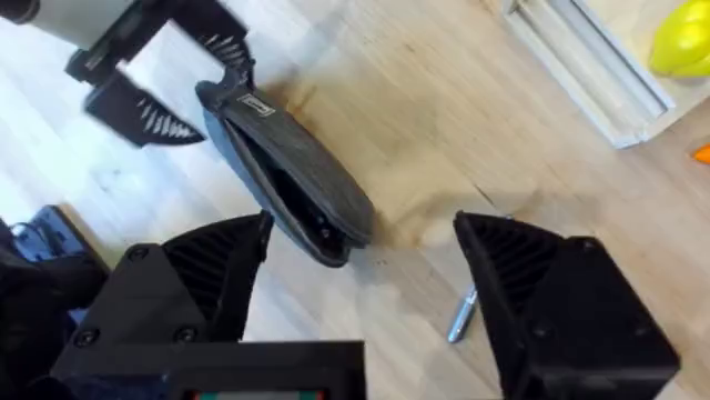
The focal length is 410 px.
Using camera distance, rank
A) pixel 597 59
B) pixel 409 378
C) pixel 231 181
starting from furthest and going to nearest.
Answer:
pixel 231 181 > pixel 409 378 > pixel 597 59

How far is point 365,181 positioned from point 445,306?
15.7cm

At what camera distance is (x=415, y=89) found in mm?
442

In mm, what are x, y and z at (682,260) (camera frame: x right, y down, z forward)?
(313, 64, 393)

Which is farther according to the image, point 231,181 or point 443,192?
point 231,181

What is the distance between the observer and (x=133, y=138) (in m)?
0.333

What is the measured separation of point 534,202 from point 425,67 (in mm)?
184

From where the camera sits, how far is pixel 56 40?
522mm

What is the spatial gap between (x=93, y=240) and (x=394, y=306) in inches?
14.83

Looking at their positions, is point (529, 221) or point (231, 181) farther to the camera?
point (231, 181)

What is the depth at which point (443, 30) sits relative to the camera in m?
0.440

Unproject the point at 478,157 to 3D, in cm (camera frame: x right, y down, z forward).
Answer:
(12.5, -3.9, 42.8)

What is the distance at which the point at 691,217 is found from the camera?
39.3 centimetres

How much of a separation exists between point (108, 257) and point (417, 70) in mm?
431

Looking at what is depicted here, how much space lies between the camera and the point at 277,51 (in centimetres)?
47.1

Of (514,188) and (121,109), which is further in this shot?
(514,188)

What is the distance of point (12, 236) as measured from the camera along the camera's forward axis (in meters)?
0.515

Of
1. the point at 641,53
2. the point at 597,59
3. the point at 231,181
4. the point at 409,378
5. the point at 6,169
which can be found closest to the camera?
the point at 641,53

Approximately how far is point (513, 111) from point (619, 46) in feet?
0.348

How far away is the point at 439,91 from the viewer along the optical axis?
0.437 meters

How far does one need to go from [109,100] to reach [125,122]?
0.070ft

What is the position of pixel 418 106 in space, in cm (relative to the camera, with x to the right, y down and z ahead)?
(6.4, -9.6, 44.1)

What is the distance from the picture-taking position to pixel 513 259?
0.145m
